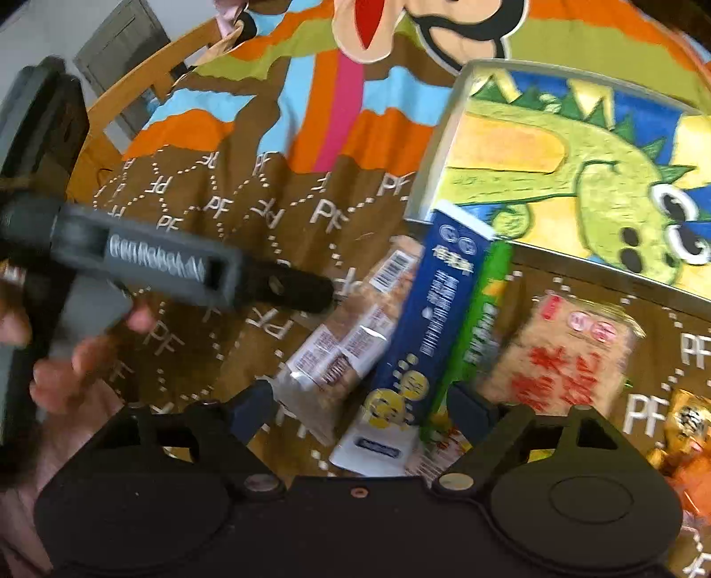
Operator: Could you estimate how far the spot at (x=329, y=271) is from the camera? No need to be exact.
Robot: Somewhere near 255 mm.
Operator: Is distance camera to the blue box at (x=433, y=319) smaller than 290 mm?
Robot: yes
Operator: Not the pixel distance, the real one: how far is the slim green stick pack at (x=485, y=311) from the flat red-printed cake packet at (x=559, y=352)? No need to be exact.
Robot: It's about 51 mm.
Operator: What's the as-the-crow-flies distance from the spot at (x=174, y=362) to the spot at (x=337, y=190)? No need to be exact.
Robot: Just about 200 mm.
